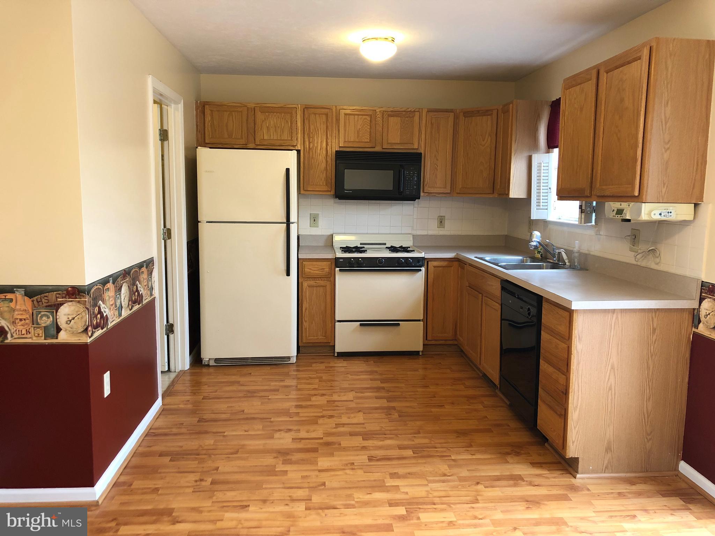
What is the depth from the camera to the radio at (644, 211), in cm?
296.1
